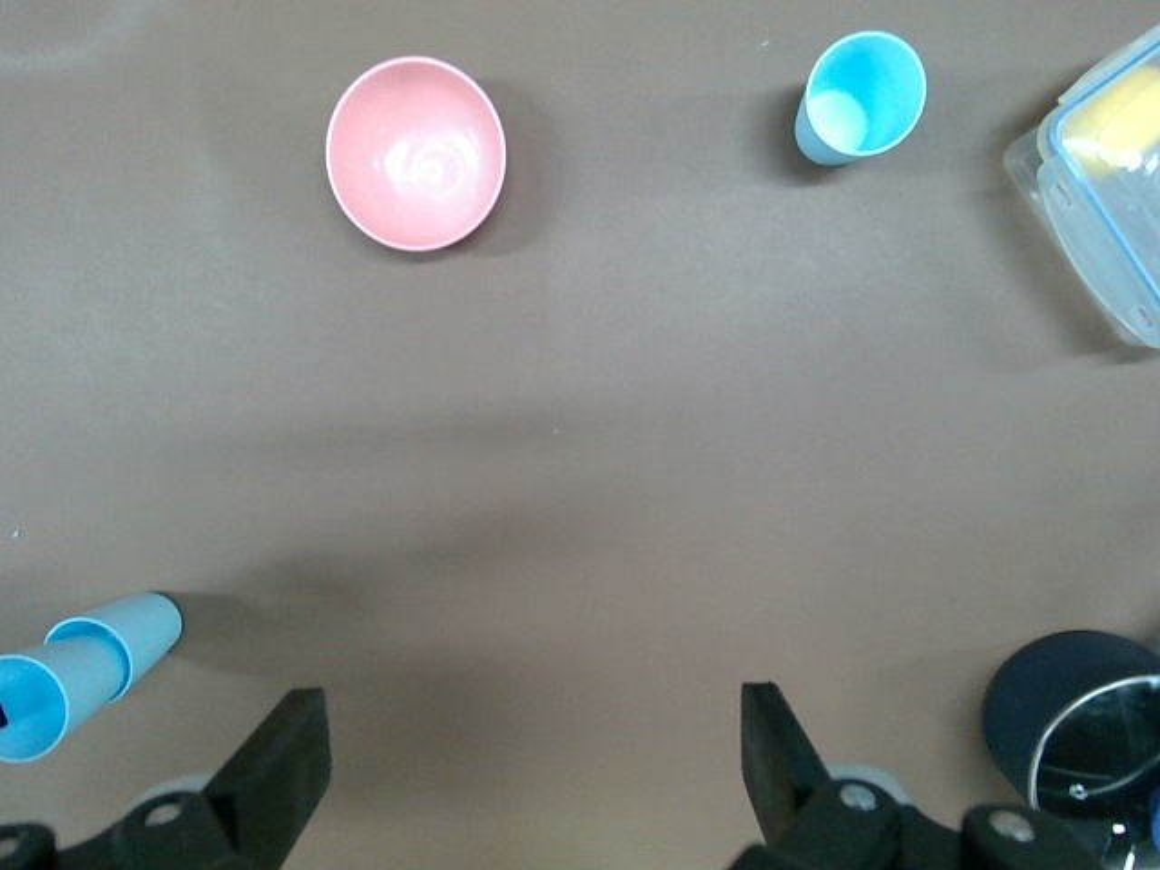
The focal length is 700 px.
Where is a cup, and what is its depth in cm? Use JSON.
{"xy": [863, 98], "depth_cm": 51.5}
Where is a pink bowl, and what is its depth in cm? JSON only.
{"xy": [417, 149], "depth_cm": 54.4}
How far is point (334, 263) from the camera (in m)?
0.58
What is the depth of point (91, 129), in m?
0.58
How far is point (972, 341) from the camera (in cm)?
54.8
